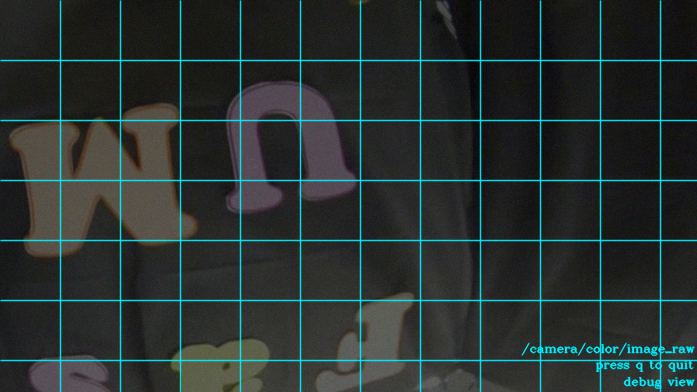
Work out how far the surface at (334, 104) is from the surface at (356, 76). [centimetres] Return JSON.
{"answer_cm": 10}
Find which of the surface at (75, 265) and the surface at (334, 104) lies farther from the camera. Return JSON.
{"answer": "surface at (334, 104)"}
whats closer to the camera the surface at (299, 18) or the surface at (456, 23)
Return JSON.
{"answer": "surface at (299, 18)"}
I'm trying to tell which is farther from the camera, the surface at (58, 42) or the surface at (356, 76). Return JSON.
{"answer": "surface at (356, 76)"}
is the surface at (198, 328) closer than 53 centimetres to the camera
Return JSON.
{"answer": false}
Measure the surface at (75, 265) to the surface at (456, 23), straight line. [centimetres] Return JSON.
{"answer_cm": 118}
